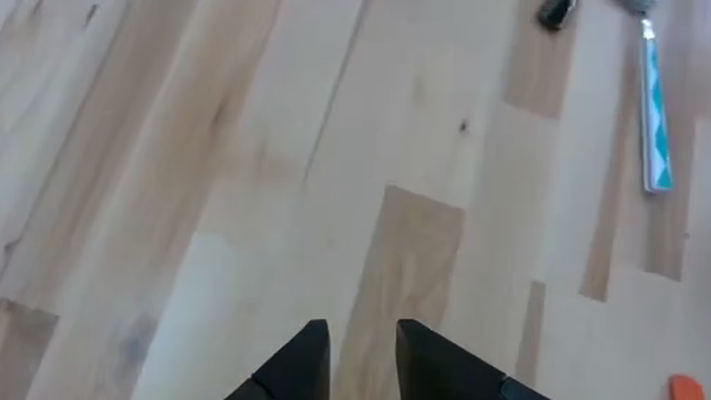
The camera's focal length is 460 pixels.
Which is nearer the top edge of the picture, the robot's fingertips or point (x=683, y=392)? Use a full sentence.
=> The robot's fingertips are nearer the top of the picture than point (x=683, y=392).
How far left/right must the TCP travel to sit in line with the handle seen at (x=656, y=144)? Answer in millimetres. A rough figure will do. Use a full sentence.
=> Measured left/right from the fingertips, the handle seen at (x=656, y=144) sits 191 mm to the right.
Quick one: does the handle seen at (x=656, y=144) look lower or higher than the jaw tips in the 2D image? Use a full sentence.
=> In the 2D image, the handle seen at (x=656, y=144) appears higher than the jaw tips.
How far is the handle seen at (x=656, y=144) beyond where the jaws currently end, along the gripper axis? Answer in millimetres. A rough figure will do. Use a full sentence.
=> Projected onto the approach axis, the distance from the fingertips to the handle seen at (x=656, y=144) comes to 187 mm.
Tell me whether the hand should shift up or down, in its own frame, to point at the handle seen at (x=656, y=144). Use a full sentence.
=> To aim directly at the handle seen at (x=656, y=144), the end effector must shift, in its own frame, up.
